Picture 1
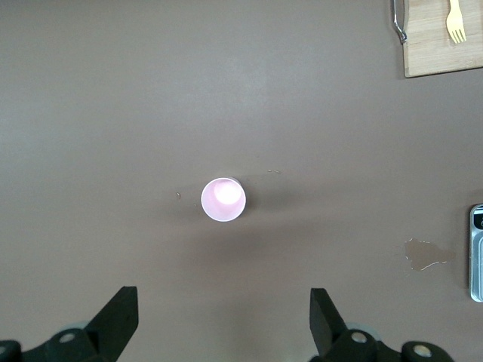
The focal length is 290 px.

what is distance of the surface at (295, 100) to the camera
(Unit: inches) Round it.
Its depth is about 21 inches.
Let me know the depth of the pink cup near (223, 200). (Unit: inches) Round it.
Around 23 inches.
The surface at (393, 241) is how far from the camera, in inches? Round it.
Close to 23 inches.
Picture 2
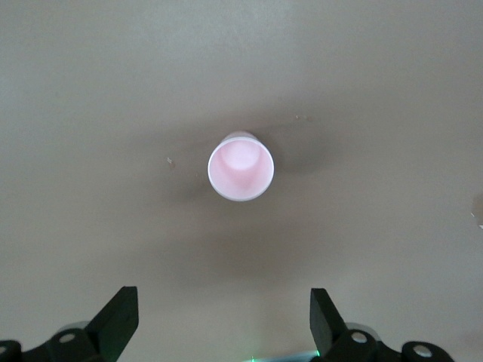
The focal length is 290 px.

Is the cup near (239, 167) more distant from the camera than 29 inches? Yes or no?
no
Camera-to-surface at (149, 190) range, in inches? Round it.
About 17 inches from the camera.
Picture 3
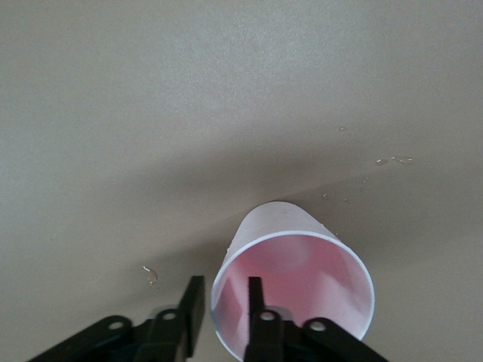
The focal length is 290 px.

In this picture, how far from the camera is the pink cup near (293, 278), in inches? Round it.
About 8 inches.
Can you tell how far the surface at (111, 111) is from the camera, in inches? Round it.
About 8 inches from the camera.
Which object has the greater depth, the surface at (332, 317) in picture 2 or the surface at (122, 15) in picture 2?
It's the surface at (122, 15) in picture 2.
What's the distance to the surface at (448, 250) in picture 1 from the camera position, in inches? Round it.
23 inches or so.
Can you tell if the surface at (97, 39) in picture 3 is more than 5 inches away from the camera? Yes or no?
yes
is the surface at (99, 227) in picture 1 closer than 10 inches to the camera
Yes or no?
no
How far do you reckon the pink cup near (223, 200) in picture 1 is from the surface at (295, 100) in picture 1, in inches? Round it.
About 9 inches, straight-line.
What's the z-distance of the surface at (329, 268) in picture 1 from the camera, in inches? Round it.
24 inches from the camera.
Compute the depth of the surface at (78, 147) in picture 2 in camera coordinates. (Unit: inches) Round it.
That's 16 inches.
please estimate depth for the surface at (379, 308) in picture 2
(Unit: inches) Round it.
Roughly 21 inches.
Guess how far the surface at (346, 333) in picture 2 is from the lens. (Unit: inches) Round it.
4 inches from the camera.
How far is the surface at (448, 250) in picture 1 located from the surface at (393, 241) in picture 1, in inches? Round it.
It comes to 4 inches.
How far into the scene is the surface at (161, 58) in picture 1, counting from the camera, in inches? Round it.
Estimated at 21 inches.
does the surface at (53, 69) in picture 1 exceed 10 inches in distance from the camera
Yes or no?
yes
